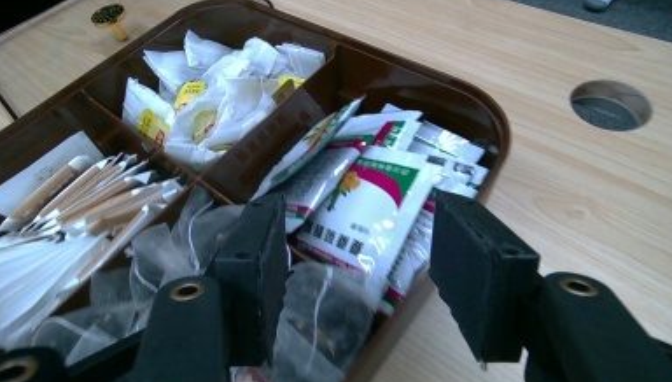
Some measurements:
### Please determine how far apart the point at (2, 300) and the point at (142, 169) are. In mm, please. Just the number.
95

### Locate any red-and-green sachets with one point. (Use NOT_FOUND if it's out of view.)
(364, 202)

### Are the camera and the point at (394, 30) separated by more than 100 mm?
Yes

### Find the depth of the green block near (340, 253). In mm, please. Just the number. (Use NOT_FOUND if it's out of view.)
NOT_FOUND

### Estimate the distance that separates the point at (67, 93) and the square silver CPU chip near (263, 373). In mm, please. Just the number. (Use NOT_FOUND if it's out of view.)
NOT_FOUND

